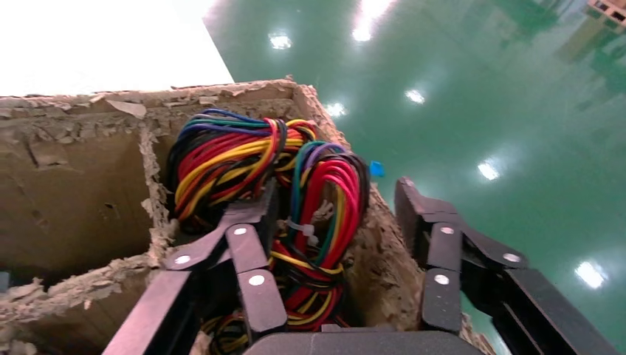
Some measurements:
How distant is the surface at column 323, row 168 from the surface at column 105, row 107, in centimetres? Just the number. Answer: 11.1
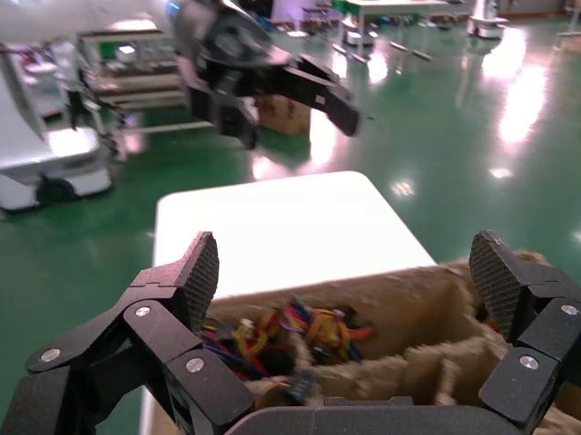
How distant is the surface at column 81, row 270 from the white table @ column 283, row 227, in centimetres? Just the number. Answer: 114.3
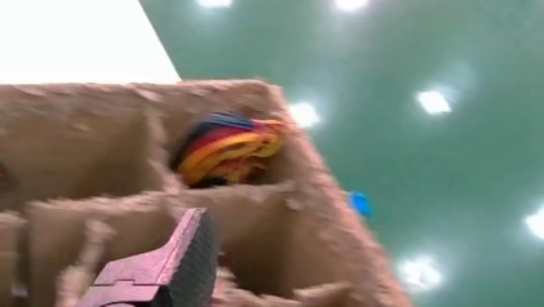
How distant is the cardboard box @ column 343, row 268 from the surface at column 238, row 265, in centimetres? Just the number. Answer: 9.7
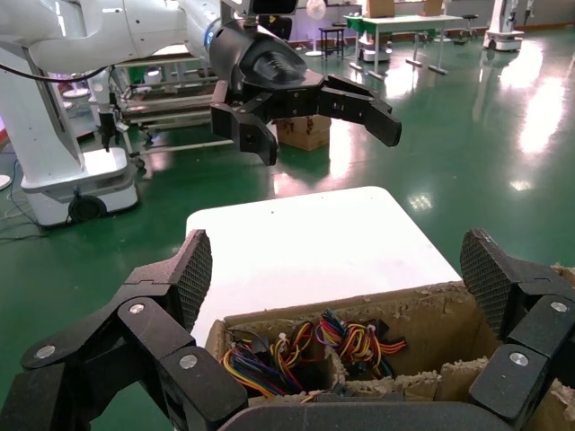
How distant is the white table @ column 322, row 243 from the surface at column 239, row 174, in centimetres? Just the number. Answer: 170.6
